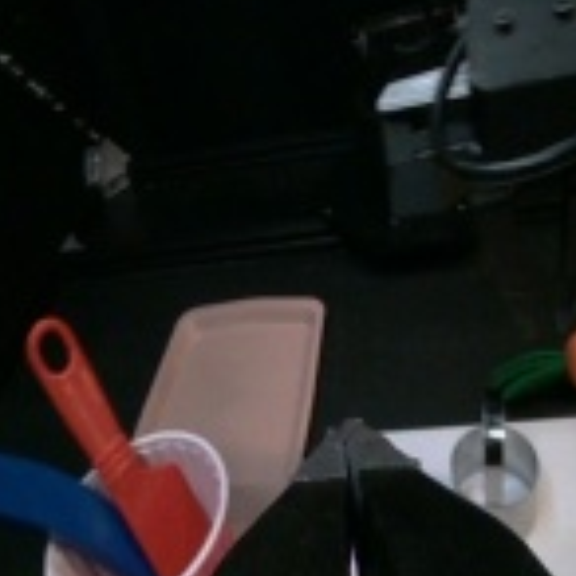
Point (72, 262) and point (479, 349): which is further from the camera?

point (72, 262)

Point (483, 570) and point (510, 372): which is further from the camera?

point (510, 372)

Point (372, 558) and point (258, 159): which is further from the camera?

point (258, 159)

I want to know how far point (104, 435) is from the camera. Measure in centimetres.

34.7 cm

